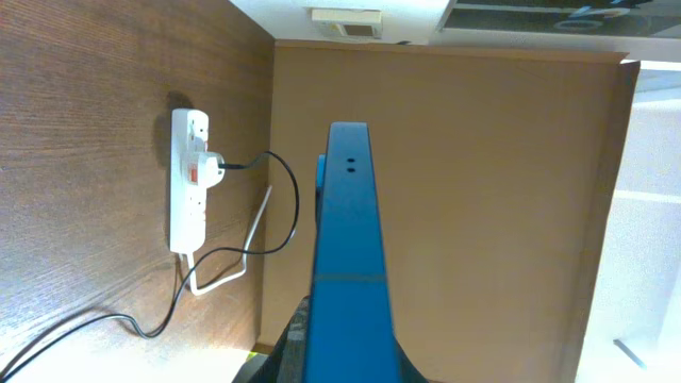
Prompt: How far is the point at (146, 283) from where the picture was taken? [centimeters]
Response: 45.5 cm

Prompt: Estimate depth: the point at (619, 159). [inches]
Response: 28.7 in

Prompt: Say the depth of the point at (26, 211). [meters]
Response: 0.289 m

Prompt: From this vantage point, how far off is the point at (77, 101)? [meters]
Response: 0.326 m

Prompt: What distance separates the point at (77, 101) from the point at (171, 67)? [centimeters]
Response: 15.8 cm

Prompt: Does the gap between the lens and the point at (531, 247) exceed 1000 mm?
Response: no

